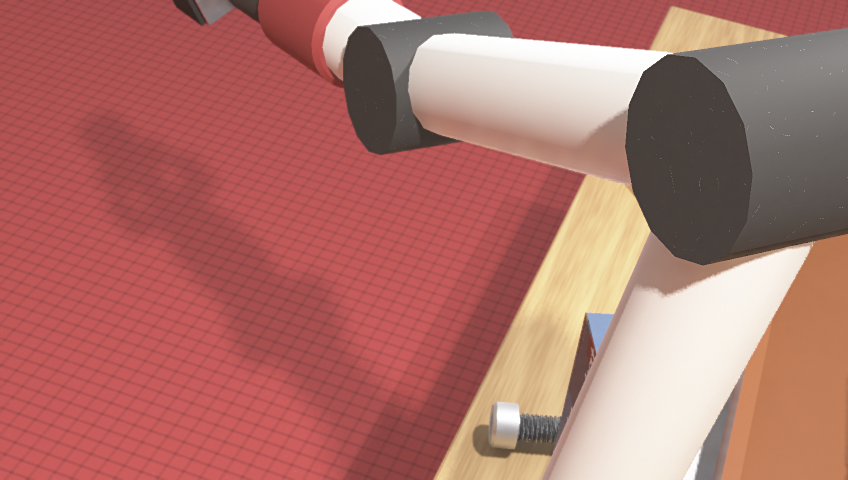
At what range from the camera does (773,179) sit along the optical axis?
449mm

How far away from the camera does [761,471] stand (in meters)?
1.03

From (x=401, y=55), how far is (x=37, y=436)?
1289mm

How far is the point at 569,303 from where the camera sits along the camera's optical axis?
1.16 m

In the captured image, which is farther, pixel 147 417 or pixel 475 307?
pixel 475 307

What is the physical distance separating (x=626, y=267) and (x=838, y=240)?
0.20 m

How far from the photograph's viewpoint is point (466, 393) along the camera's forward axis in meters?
2.06

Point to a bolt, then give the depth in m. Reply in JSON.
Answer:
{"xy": [519, 426], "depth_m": 1.011}

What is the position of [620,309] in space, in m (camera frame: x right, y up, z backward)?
(0.072, -0.026, -0.553)

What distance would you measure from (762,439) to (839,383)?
0.10 metres

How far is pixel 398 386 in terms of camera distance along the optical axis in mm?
2056

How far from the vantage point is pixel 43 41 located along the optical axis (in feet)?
8.83

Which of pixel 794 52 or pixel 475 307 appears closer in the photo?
pixel 794 52

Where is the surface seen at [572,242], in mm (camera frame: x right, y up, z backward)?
(121, -2, -1229)

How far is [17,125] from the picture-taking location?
246.4cm

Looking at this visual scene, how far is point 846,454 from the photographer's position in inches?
41.48

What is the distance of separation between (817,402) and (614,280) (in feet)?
0.62

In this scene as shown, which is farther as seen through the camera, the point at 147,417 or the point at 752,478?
the point at 147,417
